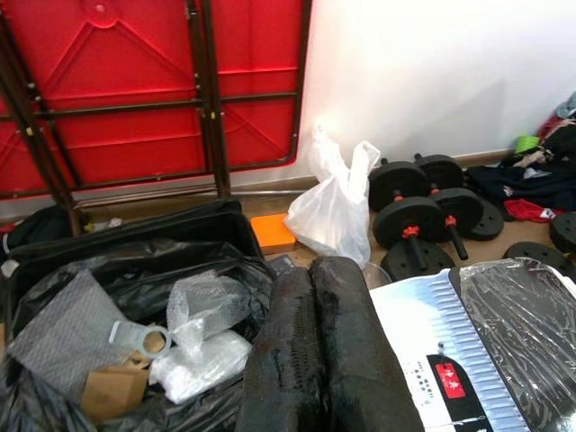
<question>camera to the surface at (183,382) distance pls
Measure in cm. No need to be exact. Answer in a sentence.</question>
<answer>The distance from the camera to the surface at (183,382) is 65 cm.</answer>
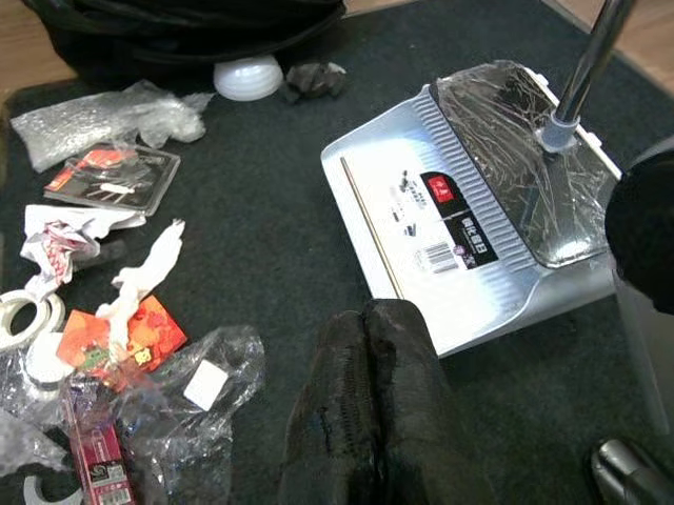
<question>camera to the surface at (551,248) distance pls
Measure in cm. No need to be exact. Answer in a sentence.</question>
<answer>The distance from the camera to the surface at (551,248) is 31 cm.</answer>
